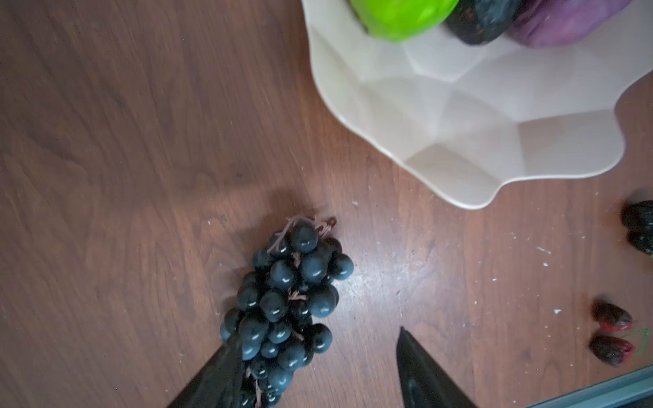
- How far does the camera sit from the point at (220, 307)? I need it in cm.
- roughly 19.7 cm
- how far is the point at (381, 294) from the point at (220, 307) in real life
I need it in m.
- roughly 0.143 m
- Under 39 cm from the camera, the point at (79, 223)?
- yes
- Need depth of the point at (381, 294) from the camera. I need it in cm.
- roughly 21.4 cm
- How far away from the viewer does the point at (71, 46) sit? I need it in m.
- roughly 0.153 m
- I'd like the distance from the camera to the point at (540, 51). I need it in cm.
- roughly 16.4 cm
